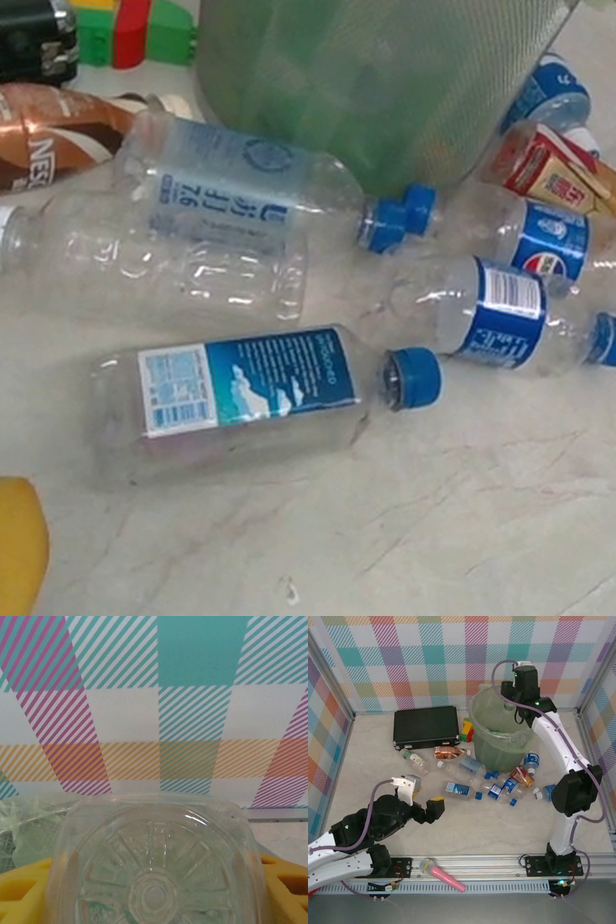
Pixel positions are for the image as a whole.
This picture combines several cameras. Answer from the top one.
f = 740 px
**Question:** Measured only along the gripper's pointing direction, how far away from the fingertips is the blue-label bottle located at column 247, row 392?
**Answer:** The blue-label bottle located at column 247, row 392: 7.5 in.

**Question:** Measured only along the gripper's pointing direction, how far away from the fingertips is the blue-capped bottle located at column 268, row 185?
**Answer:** The blue-capped bottle located at column 268, row 185: 11.9 in.

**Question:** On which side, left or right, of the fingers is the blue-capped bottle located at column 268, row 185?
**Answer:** The blue-capped bottle located at column 268, row 185? left.

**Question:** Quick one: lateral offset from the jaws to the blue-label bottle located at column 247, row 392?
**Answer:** Probably 2.7 in left.

